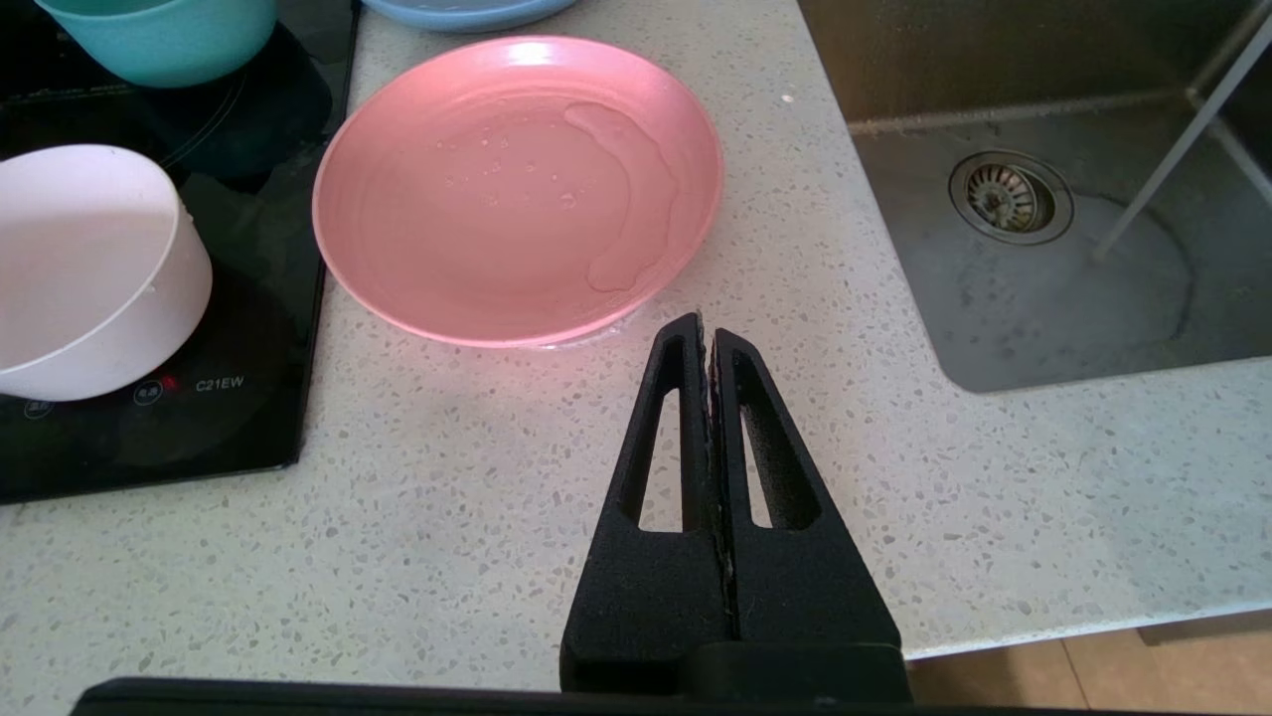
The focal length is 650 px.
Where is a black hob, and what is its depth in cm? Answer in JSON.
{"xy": [201, 421], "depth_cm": 28.9}
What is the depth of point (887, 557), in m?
0.256
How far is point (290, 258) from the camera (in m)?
0.335
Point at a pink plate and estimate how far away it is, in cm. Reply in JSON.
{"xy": [519, 187], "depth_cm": 35.8}
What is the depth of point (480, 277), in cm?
32.6
